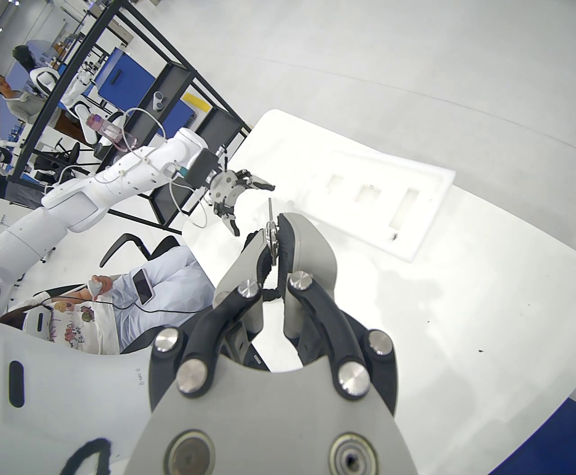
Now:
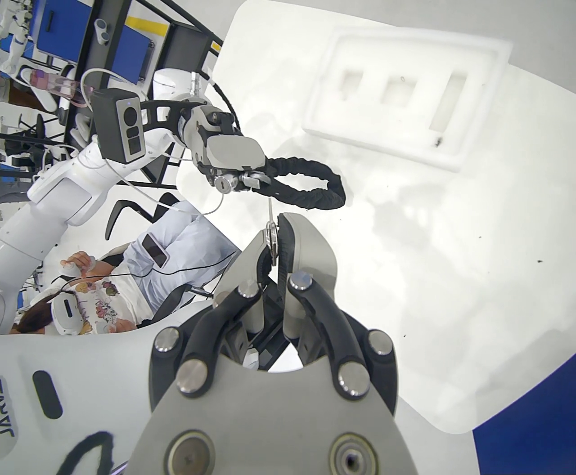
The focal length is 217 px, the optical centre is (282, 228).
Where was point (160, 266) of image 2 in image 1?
[143, 303]
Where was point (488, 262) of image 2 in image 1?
[434, 346]
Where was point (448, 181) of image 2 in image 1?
[403, 269]
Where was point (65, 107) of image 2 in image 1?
[104, 144]
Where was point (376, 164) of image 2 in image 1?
[348, 246]
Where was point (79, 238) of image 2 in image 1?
[70, 260]
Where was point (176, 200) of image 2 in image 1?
[177, 244]
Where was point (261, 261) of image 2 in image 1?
on the gripper
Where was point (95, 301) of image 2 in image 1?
[68, 323]
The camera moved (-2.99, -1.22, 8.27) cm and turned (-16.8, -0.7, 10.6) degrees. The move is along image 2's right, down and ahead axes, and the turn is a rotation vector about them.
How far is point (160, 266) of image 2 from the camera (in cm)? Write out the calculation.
In image 1: (143, 303)
Lens distortion: small
Corrected for the turn = (143, 303) rotated by (16.8, 0.7, -10.6) degrees = (165, 258)
Parallax in y = 258 − 266 = -8 px, too small to triangulate
Depth by eye ≈ 87.3 cm
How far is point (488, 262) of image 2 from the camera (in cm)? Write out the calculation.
In image 1: (434, 346)
Lens distortion: too large to triangulate
Depth by eye ≈ 34.0 cm
